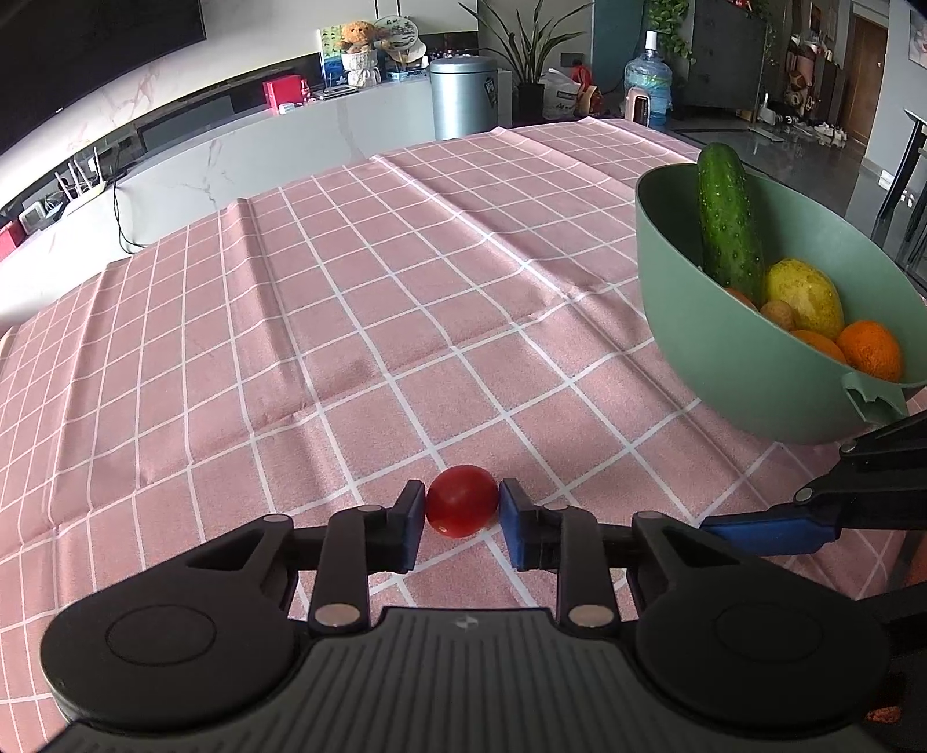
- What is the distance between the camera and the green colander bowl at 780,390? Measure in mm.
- Depth: 136 mm.
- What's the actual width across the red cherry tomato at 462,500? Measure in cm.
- Somewhere near 2.8 cm.
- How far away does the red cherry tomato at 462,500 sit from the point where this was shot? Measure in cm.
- About 14.8 cm.
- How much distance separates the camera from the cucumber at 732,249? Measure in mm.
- The camera is 191 mm from the cucumber at 732,249.
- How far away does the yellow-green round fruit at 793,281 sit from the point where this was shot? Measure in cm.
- I'd estimate 18.4 cm.
